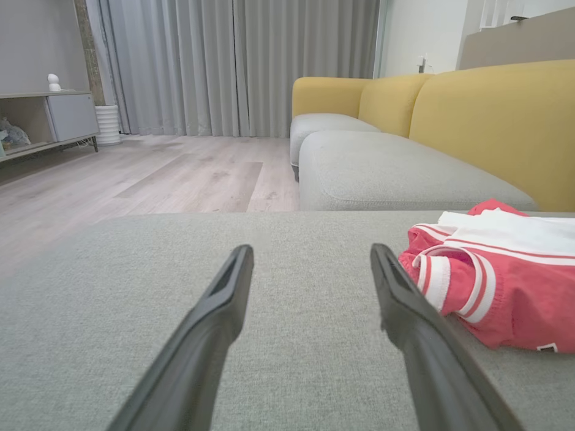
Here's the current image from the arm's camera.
**The surface at (33, 392) and the surface at (88, 133): which one is nearer to the camera?
Options: the surface at (88, 133) | the surface at (33, 392)**
the surface at (33, 392)

**Which is nearer to us in this shot, the surface at (384, 33) or the surface at (13, 117)?
Options: the surface at (13, 117) | the surface at (384, 33)**
the surface at (13, 117)

**Taking 2.4 feet as the threshold, is the surface at (466, 232) beyond it from the camera?
Options: No | Yes**
No

**Camera-to-surface at (21, 242) range?
Options: 2.1 feet | 7.3 feet | 3.9 feet**
3.9 feet

